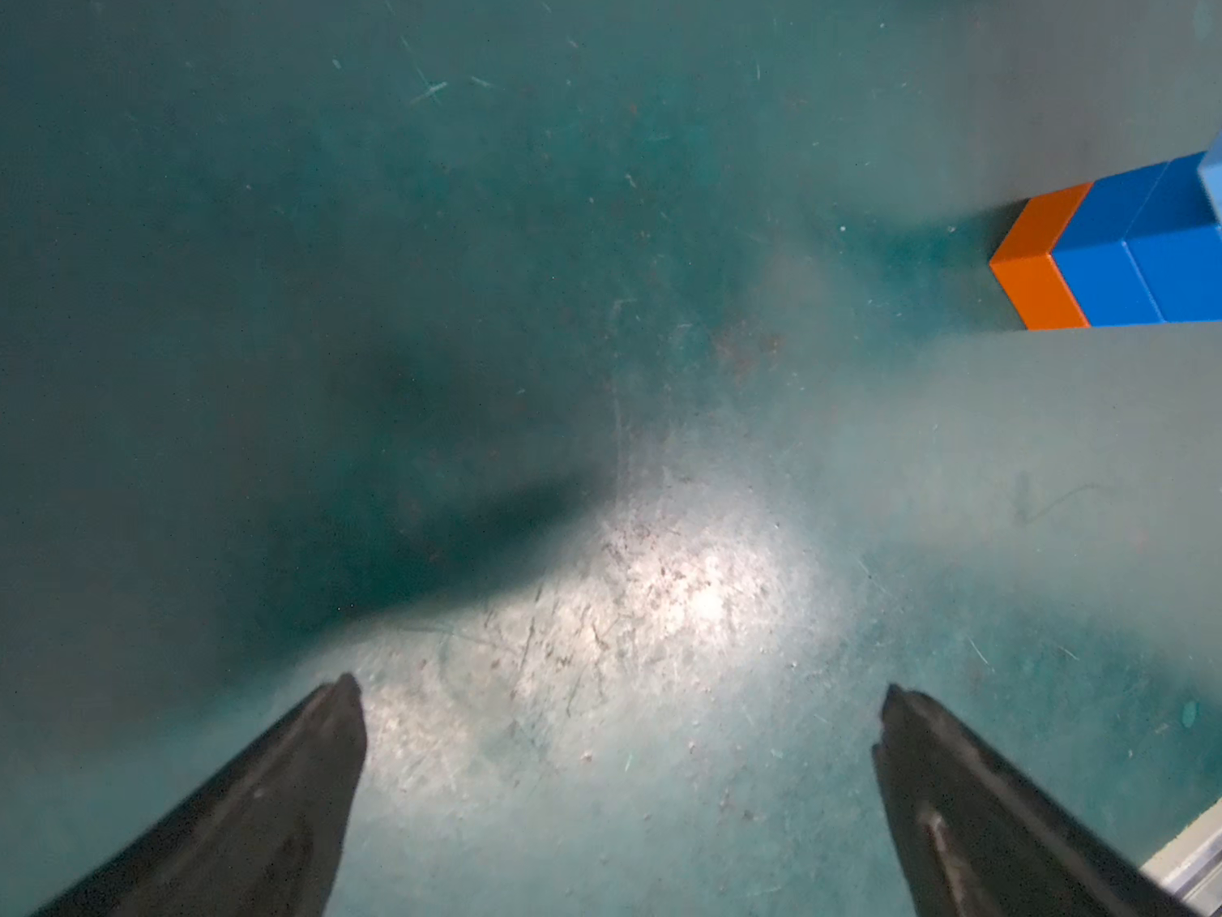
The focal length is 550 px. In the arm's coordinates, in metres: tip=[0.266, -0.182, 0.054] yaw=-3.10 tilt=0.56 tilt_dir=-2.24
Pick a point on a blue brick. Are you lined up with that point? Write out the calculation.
Blue brick: at (1092, 256)
Going straight down, the gripper lands at: (558, 625)
Gap right in the image ≈ 0.147 m
Gap up in the image ≈ 0.089 m
Image right, in the arm's axes = (cos(yaw), sin(yaw)) = (cos(-3.10), sin(-3.10)) = (-0.999, -0.042)
Image up, in the arm's axes = (-sin(yaw), cos(yaw)) = (0.042, -0.999)
Move = gap right × image right + gap up × image up = 0.147 × (-0.999, -0.042) + 0.089 × (0.042, -0.999) = (-0.143, -0.095) m
New position = tip + move = (0.266, -0.182) + (-0.143, -0.095) = (0.123, -0.277) m
Length of the move = √((-0.143)² + (-0.095)²) = 0.172 m
Lined up (within 0.02 m)? 0.172 ≥ 0.02, so no
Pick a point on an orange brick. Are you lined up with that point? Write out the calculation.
Orange brick: at (1027, 273)
Going straight down, the gripper lands at: (558, 625)
Gap right in the image ≈ 0.150 m
Gap up in the image ≈ 0.088 m
Image right, in the arm's axes = (cos(yaw), sin(yaw)) = (cos(-3.10), sin(-3.10)) = (-0.999, -0.042)
Image up, in the arm's axes = (-sin(yaw), cos(yaw)) = (0.042, -0.999)
Move = gap right × image right + gap up × image up = 0.150 × (-0.999, -0.042) + 0.088 × (0.042, -0.999) = (-0.146, -0.094) m
New position = tip + move = (0.266, -0.182) + (-0.146, -0.094) = (0.120, -0.276) m
Length of the move = √((-0.146)² + (-0.094)²) = 0.174 m
Lined up (within 0.02 m)? 0.174 ≥ 0.02, so no
